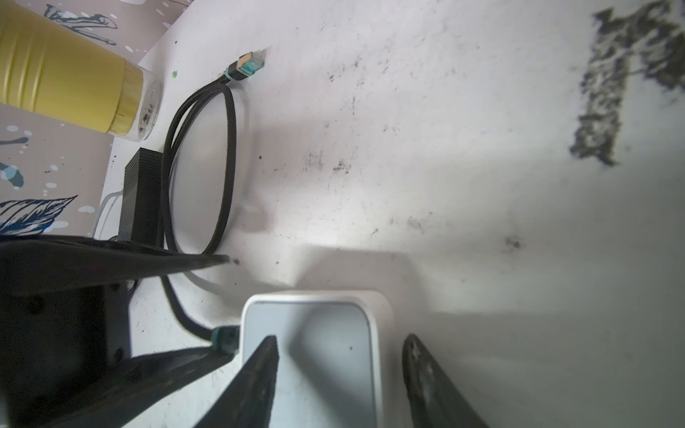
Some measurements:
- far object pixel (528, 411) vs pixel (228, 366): pixel (228, 366)
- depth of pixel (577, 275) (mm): 72
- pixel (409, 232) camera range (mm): 104
